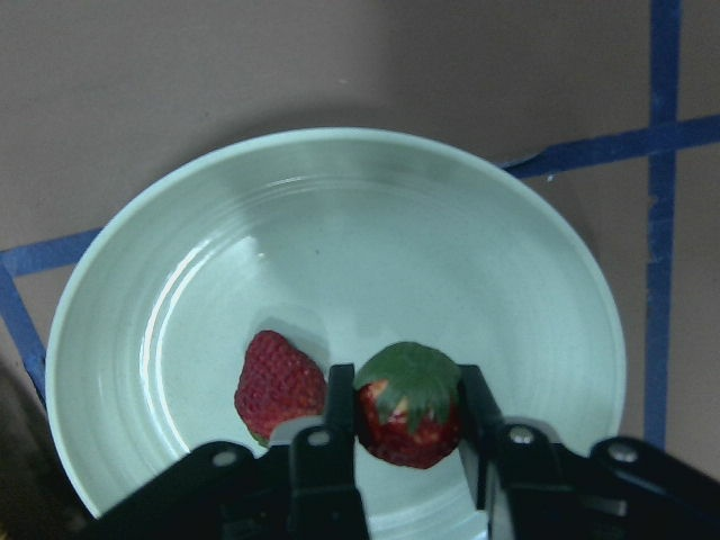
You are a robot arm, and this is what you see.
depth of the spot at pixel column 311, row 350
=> 19.3 centimeters
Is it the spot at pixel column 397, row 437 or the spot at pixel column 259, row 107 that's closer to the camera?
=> The spot at pixel column 397, row 437
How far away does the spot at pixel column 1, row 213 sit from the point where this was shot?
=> 17.4 centimeters
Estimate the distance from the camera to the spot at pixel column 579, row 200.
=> 18.6 centimeters
